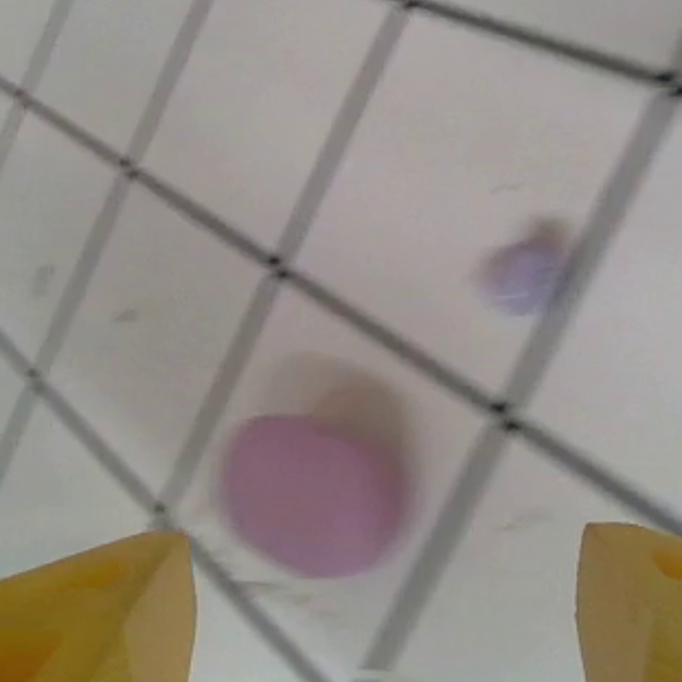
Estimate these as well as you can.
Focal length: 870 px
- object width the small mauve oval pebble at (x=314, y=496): 5.6 centimetres.
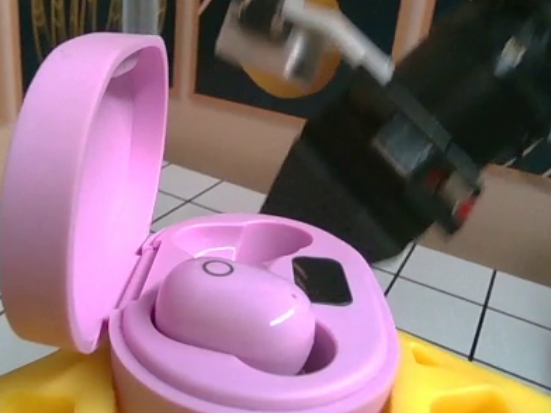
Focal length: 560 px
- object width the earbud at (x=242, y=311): 1.2 centimetres.
